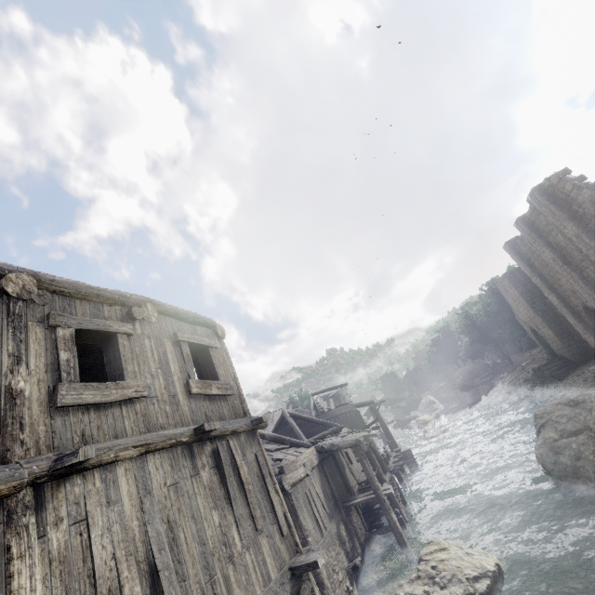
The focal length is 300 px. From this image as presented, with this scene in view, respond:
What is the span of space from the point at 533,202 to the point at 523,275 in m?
14.4

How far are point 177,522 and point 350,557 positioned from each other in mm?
12265

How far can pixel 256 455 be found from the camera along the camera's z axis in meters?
6.52

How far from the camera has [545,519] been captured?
39.6 ft

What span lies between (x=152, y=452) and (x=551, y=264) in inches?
1198

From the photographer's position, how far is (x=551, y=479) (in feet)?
45.8

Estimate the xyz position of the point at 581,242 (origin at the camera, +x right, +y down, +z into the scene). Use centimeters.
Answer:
(1803, -351, 1889)

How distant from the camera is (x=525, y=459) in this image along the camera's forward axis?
1809 centimetres

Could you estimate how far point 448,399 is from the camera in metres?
59.8

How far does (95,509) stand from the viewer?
11.4ft

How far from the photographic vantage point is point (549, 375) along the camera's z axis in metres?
29.9

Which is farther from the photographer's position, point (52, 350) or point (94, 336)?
point (94, 336)

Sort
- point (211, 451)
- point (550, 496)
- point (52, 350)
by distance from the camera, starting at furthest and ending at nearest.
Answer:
point (550, 496), point (211, 451), point (52, 350)

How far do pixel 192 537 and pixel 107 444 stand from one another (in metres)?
1.86

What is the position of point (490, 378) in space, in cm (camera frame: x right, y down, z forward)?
(3230, 1362, 4981)

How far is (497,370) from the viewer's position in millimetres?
50625

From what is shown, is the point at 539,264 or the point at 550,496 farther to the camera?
the point at 539,264

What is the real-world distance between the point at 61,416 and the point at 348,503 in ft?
49.9

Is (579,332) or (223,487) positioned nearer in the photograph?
(223,487)

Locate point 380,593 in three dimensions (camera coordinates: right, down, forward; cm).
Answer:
(327, 1163, 1169)

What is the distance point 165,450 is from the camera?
4.72 metres

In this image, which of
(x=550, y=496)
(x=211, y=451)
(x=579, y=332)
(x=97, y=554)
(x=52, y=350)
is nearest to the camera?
(x=97, y=554)

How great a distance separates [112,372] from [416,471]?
28338mm
